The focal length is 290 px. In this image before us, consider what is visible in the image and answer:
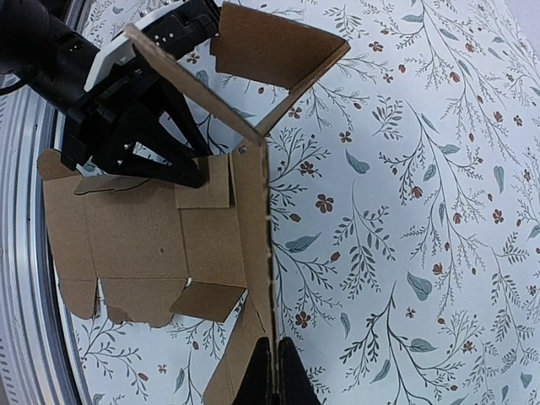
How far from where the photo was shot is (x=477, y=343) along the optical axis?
0.223 m

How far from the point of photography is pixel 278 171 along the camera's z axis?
26.0 centimetres

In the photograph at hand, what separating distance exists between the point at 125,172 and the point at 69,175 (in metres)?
0.086

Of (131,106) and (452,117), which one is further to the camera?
(452,117)

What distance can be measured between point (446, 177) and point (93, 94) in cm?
31.1

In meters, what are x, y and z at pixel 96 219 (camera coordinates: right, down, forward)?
(-0.162, 0.018, 0.233)

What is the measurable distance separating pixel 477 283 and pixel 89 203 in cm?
38.8

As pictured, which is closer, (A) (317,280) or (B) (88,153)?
(B) (88,153)

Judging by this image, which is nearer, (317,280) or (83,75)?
(83,75)

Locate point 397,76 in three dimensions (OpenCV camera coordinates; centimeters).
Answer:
(14.0, -13.8, 27.8)

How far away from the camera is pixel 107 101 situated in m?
0.150

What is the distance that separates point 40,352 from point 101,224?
0.195 metres

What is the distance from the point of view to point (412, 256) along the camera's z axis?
24.3cm

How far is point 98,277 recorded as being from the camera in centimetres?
24.0

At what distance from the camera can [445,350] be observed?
22.4cm

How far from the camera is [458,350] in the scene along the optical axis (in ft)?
0.731

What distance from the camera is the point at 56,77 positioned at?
0.148m
